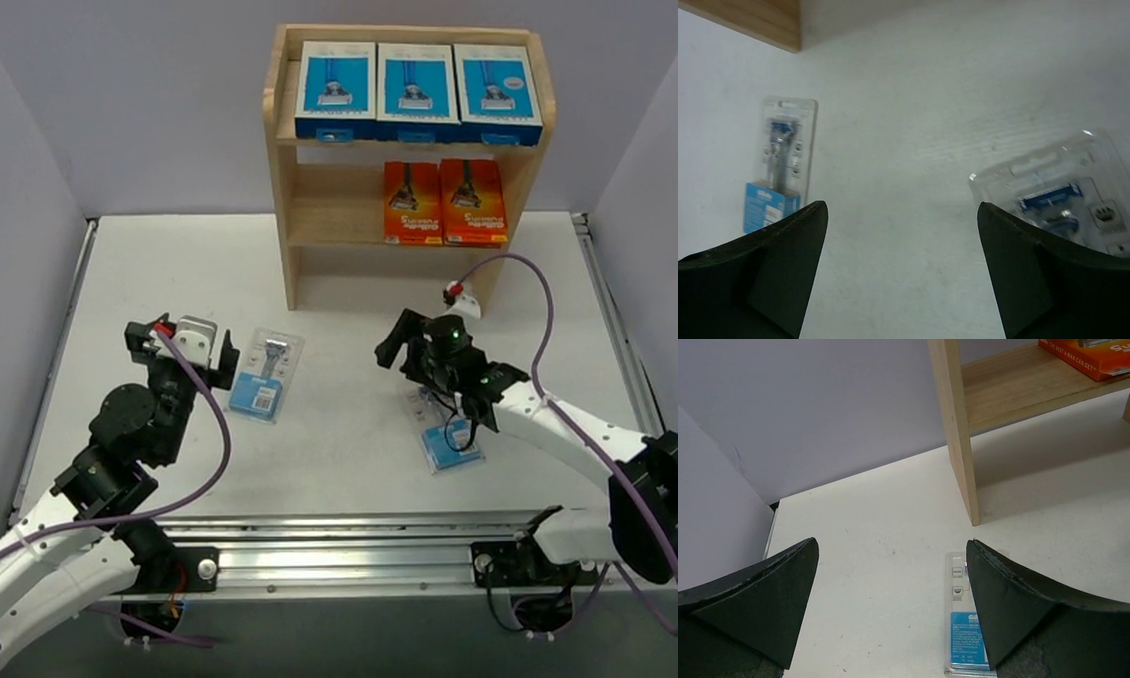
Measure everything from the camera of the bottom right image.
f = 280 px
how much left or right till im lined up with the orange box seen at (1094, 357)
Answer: 9.7 inches right
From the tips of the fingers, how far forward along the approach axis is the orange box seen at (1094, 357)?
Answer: around 11.7 inches
